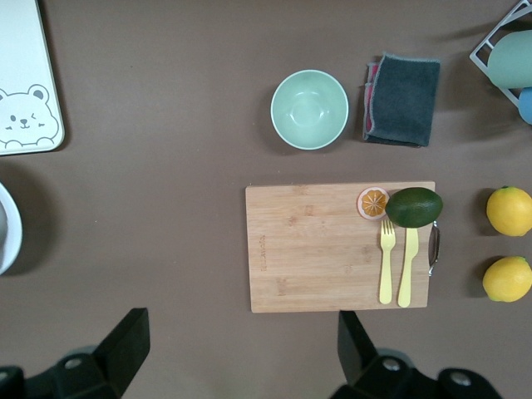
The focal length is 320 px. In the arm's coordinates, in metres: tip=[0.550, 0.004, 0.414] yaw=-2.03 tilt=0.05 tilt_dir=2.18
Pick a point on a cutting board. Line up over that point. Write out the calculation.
Cutting board: at (314, 253)
Going straight down, the gripper lands at: (264, 198)
Error right in the image ≈ 0.088 m
Error up in the image ≈ -0.101 m
Image right, in the arm's axes = (cos(yaw), sin(yaw)) = (cos(-2.03), sin(-2.03)) = (-0.443, -0.896)
Image up, in the arm's axes = (-sin(yaw), cos(yaw)) = (0.896, -0.443)
Move = error right · image right + error up · image up = 0.088 · (-0.443, -0.896) + (-0.101) · (0.896, -0.443) = (-0.129, -0.034) m
New position = tip + move = (0.550, 0.004) + (-0.129, -0.034) = (0.421, -0.030) m
Length of the move = √((-0.129)² + (-0.034)²) = 0.133 m
Lined up already (within 0.02 m)? 0.133 ≥ 0.02, so no
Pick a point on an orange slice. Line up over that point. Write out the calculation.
Orange slice: at (371, 201)
Going straight down, the gripper lands at: (264, 198)
Error right in the image ≈ 0.185 m
Error up in the image ≈ -0.007 m
Image right, in the arm's axes = (cos(yaw), sin(yaw)) = (cos(-2.03), sin(-2.03)) = (-0.443, -0.896)
Image up, in the arm's axes = (-sin(yaw), cos(yaw)) = (0.896, -0.443)
Move = error right · image right + error up · image up = 0.185 · (-0.443, -0.896) + (-0.007) · (0.896, -0.443) = (-0.088, -0.163) m
New position = tip + move = (0.550, 0.004) + (-0.088, -0.163) = (0.462, -0.159) m
Length of the move = √((-0.088)² + (-0.163)²) = 0.185 m
Lined up already (within 0.02 m)? 0.185 ≥ 0.02, so no
